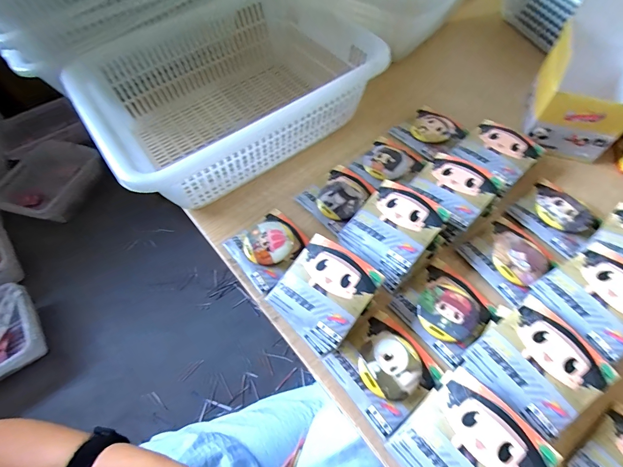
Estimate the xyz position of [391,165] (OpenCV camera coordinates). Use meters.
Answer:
(0.104, -0.088, 0.427)

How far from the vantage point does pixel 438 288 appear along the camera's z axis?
0.340 m

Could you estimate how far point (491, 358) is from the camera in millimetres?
284

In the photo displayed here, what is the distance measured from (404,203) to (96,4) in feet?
1.500

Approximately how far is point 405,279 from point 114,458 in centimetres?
30.9

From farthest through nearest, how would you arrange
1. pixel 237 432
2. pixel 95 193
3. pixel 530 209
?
pixel 95 193, pixel 237 432, pixel 530 209

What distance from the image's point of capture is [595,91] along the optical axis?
1.388 feet

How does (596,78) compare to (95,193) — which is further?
(95,193)

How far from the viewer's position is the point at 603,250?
0.319 meters

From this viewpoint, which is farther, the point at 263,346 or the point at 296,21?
the point at 263,346

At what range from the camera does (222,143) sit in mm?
331

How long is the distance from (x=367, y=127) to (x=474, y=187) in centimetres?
18.2

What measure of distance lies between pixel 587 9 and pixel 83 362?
1.385m

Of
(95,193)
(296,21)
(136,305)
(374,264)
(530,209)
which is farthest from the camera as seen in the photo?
(95,193)

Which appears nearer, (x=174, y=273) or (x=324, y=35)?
(x=324, y=35)

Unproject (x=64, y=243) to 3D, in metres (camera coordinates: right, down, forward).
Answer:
(-1.056, 0.041, 1.397)

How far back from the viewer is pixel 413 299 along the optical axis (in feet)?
1.116

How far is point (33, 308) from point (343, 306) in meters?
1.221

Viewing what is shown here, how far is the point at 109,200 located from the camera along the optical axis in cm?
125.5

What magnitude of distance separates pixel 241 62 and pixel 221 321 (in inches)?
31.00

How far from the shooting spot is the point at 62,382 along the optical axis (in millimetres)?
994

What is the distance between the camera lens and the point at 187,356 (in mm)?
1015

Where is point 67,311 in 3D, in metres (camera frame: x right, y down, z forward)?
(-0.842, 0.269, 1.129)
